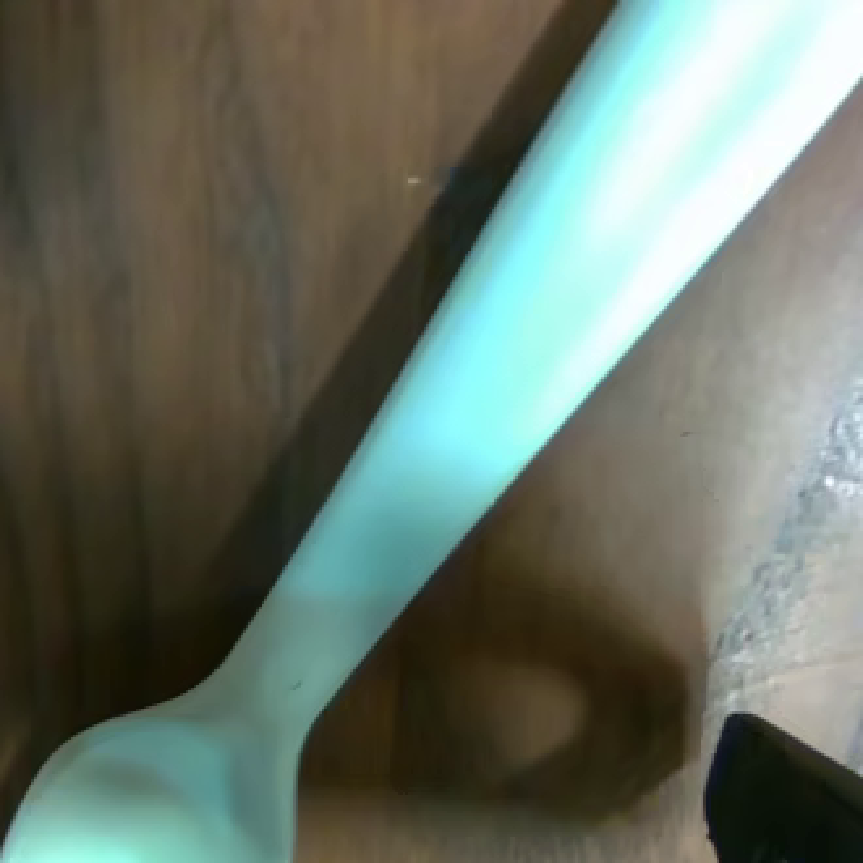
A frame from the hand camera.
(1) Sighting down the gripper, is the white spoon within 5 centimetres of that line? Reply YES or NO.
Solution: YES.
